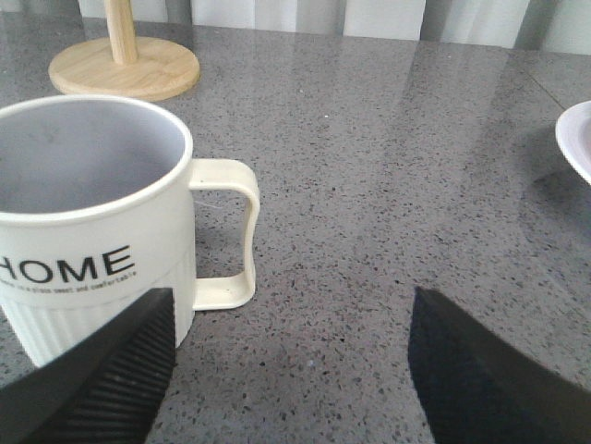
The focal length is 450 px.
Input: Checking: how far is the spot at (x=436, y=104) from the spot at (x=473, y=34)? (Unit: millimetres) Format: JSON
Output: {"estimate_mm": 196}
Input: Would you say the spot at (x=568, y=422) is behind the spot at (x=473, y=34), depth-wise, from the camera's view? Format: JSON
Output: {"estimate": false}
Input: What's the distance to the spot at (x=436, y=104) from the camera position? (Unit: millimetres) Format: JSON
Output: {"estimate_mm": 428}
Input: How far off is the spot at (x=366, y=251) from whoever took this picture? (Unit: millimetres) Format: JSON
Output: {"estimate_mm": 270}
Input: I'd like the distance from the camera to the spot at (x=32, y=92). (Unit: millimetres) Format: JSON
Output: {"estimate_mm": 393}
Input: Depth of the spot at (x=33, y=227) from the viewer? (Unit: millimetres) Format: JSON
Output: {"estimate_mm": 132}
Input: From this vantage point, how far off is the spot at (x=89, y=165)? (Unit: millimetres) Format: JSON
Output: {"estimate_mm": 205}
